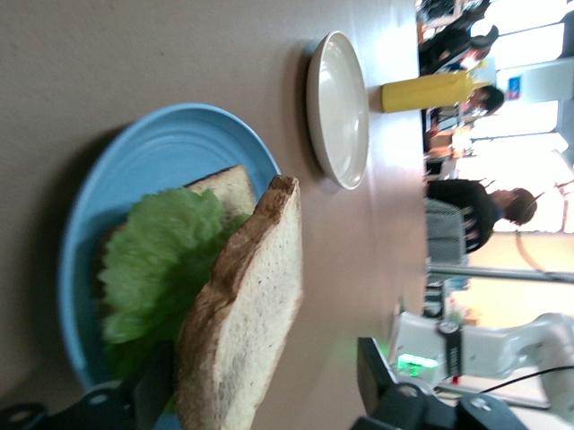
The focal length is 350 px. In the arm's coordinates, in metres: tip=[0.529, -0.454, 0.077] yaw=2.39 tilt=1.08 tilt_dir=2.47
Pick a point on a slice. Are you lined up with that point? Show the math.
Slice: at (239, 318)
Going straight down, the gripper lands at: (268, 350)
Error right in the picture ≈ -0.031 m
Error up in the picture ≈ 0.024 m
Picture right, in the arm's axes = (cos(yaw), sin(yaw)) = (cos(2.39), sin(2.39)) = (-0.731, 0.683)
Picture up, in the arm's axes = (-sin(yaw), cos(yaw)) = (-0.683, -0.731)
Move = error right · picture right + error up · picture up = -0.031 · (-0.731, 0.683) + 0.024 · (-0.683, -0.731) = (0.006, -0.039) m
New position = tip + move = (0.529, -0.454) + (0.006, -0.039) = (0.535, -0.493) m
Length of the move = √(0.006² + (-0.039)²) = 0.039 m
Lined up (within 0.02 m)? 0.039 ≥ 0.02, so no
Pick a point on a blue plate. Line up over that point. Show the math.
Blue plate: at (180, 143)
Going straight down, the gripper lands at: (268, 350)
Error right in the picture ≈ 0.026 m (measured in the arm's xy plane; from this camera angle, the point appears left of the landing spot)
Error up in the picture ≈ 0.111 m
Picture right, in the arm's axes = (cos(yaw), sin(yaw)) = (cos(2.39), sin(2.39)) = (-0.731, 0.683)
Picture up, in the arm's axes = (-sin(yaw), cos(yaw)) = (-0.683, -0.731)
Move = error right · picture right + error up · picture up = 0.026 · (-0.731, 0.683) + 0.111 · (-0.683, -0.731) = (-0.095, -0.063) m
New position = tip + move = (0.529, -0.454) + (-0.095, -0.063) = (0.434, -0.517) m
Length of the move = √((-0.095)² + (-0.063)²) = 0.114 m
Lined up already (within 0.02 m)? 0.114 ≥ 0.02, so no
